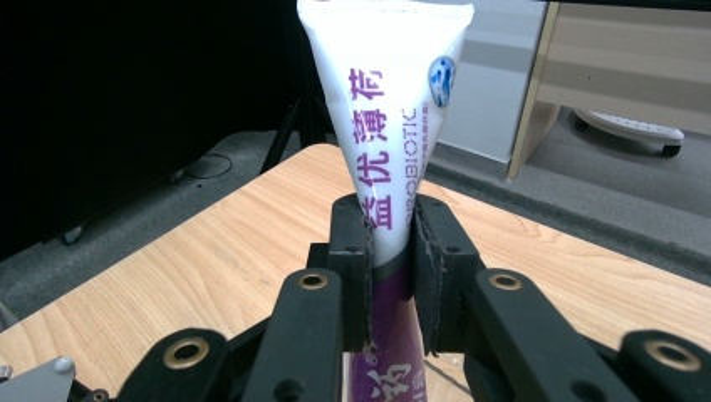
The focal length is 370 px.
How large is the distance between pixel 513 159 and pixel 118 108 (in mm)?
1412

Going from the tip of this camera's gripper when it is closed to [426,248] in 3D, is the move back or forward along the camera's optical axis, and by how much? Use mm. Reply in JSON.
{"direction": "back", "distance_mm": 29}

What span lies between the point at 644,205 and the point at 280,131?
52.86 inches

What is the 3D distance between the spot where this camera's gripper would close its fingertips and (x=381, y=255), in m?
0.021

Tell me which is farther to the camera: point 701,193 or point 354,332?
point 701,193

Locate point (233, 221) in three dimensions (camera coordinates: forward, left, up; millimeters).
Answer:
(377, 124, -21)

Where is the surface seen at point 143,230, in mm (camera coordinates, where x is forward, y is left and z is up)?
(1337, 778, -105)

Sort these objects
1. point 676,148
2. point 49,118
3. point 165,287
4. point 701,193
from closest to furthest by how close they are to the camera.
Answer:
point 165,287
point 49,118
point 701,193
point 676,148

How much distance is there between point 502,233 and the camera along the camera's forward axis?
34.3 centimetres

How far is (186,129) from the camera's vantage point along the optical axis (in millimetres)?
1472

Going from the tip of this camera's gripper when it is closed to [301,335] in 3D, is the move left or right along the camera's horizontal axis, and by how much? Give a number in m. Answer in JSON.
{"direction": "left", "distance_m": 0.017}

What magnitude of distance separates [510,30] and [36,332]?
1285 mm

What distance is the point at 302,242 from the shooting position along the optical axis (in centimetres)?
34.7

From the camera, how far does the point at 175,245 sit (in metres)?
0.354

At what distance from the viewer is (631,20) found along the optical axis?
0.954m

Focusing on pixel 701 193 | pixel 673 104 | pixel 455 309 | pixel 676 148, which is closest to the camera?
pixel 455 309

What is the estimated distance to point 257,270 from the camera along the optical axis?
0.322 metres

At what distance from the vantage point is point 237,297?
301 mm

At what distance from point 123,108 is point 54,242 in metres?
0.550

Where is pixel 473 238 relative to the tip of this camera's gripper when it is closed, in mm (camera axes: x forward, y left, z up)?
(227, -103, -26)

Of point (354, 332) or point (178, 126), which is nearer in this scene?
point (354, 332)

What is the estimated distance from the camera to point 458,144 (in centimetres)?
147.0

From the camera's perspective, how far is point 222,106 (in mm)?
1558

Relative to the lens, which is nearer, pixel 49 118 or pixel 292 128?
pixel 49 118

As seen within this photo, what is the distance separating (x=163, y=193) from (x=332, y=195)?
134.9 cm

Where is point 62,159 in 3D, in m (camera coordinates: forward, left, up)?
(1.159, 0.935, 0.135)

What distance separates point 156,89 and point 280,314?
148.6 centimetres
